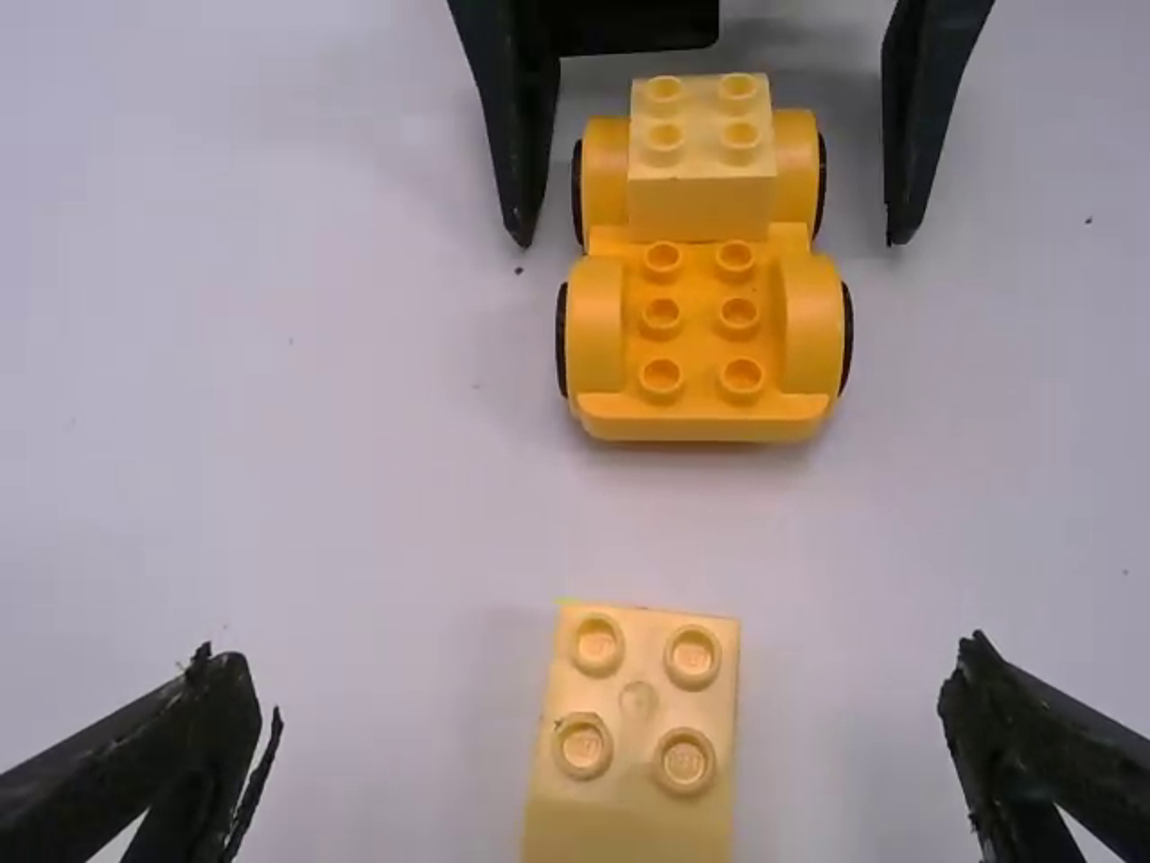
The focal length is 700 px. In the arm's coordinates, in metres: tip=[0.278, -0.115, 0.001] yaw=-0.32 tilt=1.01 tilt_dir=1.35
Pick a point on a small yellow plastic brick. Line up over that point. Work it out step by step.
Small yellow plastic brick: at (633, 782)
Going straight down, the gripper lands at: (614, 722)
Offset right in the picture ≈ 0.002 m
Offset up in the picture ≈ -0.009 m
Picture right, in the arm's axes = (cos(yaw), sin(yaw)) = (cos(-0.32), sin(-0.32)) = (0.949, -0.315)
Picture up, in the arm's axes = (-sin(yaw), cos(yaw)) = (0.315, 0.949)
Move = offset right × picture right + offset up × picture up = 0.002 × (0.949, -0.315) + (-0.009) × (0.315, 0.949) = (-0.001, -0.009) m
Target = tip + move = (0.278, -0.115) + (-0.001, -0.009) = (0.277, -0.124) m
Distance to move = √((-0.001)² + (-0.009)²) = 0.009 m
Lined up before moving (within 0.02 m)? 0.009 < 0.02, so yes
